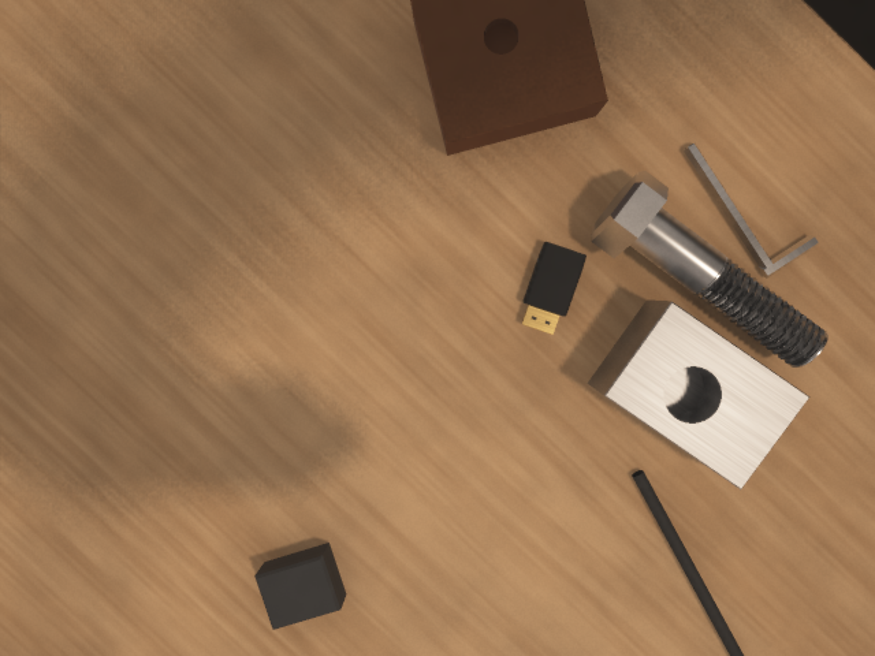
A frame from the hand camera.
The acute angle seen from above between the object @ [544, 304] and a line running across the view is 71°.
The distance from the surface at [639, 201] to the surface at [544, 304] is 57 mm.
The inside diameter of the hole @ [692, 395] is 22 mm.
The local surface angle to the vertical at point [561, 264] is 90°.
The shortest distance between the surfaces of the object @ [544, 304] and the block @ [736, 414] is 26 mm.
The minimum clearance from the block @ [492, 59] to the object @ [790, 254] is 40 mm.
